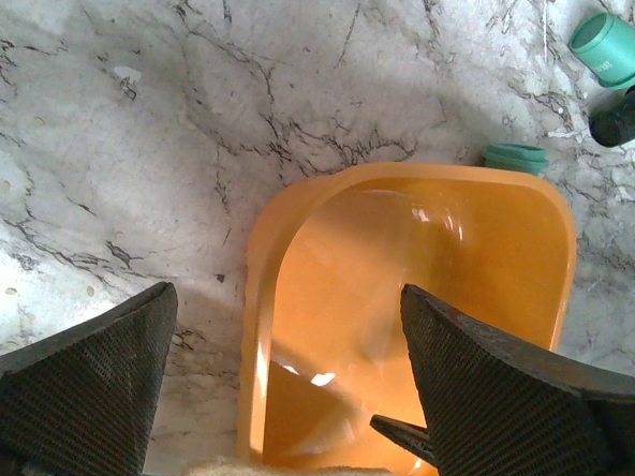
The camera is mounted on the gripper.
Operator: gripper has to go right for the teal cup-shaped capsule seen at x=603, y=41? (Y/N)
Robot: Y
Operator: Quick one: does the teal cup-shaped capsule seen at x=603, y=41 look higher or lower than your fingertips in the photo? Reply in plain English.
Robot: In the photo, the teal cup-shaped capsule seen at x=603, y=41 appears higher than the fingertips.
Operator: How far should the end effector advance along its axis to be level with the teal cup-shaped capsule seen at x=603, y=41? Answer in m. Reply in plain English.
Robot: The forward offset of the teal cup-shaped capsule seen at x=603, y=41 from the gripper's fingertips along the gripper's pointing direction is 0.166 m.
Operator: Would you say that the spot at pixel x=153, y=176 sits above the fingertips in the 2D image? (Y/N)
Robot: Y.
